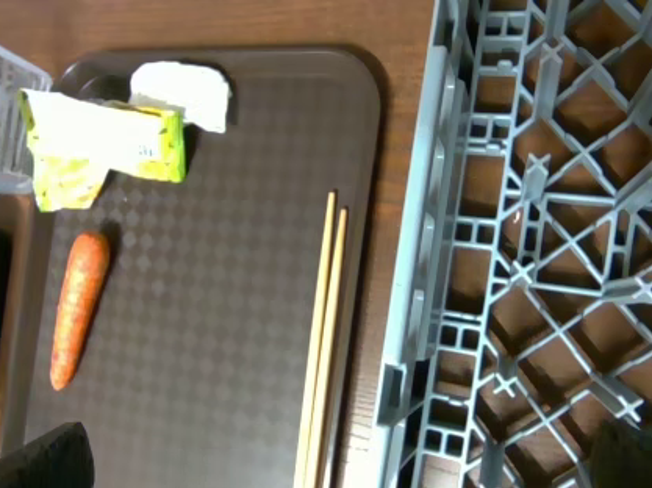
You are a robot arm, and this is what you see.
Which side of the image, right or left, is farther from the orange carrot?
Right.
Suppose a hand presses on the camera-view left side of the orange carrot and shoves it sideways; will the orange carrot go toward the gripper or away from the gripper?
Toward the gripper.
